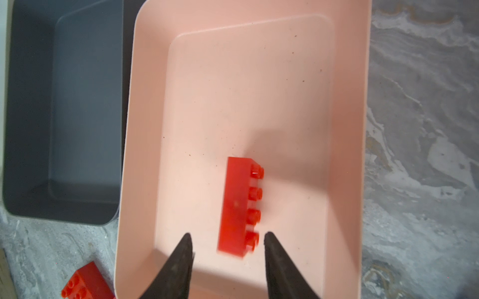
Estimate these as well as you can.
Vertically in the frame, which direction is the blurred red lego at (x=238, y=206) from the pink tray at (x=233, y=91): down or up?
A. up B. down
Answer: B.
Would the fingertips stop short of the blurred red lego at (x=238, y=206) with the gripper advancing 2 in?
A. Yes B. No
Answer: B.
